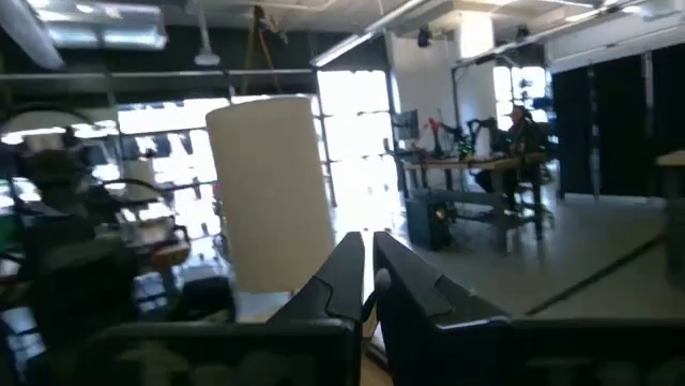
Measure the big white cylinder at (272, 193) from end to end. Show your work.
Actual size ≈ 24.1 cm
Opposite edges: (256, 100), (289, 290)
Size in pixels = √((289 - 256)² + (290 - 100)²) = 193 px
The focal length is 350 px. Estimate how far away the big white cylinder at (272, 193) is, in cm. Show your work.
Distance = focal length · actual size / size in pixels = 350 · 24.1 / 193 = 43.7 cm
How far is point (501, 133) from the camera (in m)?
3.391
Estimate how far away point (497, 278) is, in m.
2.669
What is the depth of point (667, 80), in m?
3.653
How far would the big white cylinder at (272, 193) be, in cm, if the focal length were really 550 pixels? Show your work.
Distance = focal length · actual size / size in pixels = 550 · 24.1 / 193 = 68.7 cm
